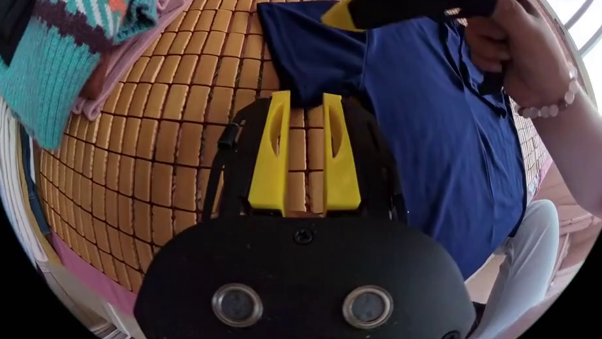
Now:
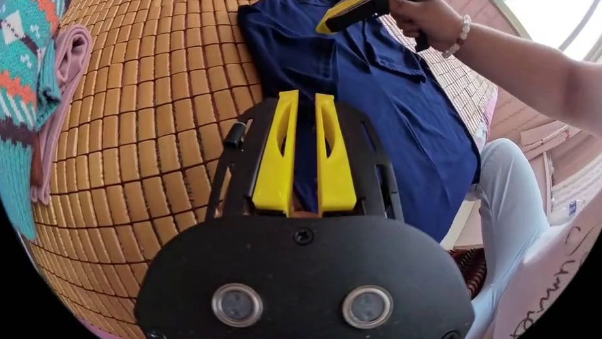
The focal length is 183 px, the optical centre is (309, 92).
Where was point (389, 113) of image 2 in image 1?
[472, 137]
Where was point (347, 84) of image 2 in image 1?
[440, 97]
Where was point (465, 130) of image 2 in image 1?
[523, 178]
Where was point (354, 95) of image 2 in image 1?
[448, 108]
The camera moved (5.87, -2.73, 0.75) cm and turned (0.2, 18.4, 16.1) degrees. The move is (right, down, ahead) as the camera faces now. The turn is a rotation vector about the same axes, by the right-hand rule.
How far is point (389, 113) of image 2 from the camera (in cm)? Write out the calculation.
Same point in image 1: (472, 137)
Lens distortion: too large to triangulate
Estimated depth ≈ 29.6 cm
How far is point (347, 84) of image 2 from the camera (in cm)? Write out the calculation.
Same point in image 1: (440, 97)
Lens distortion: too large to triangulate
Estimated depth ≈ 29.6 cm
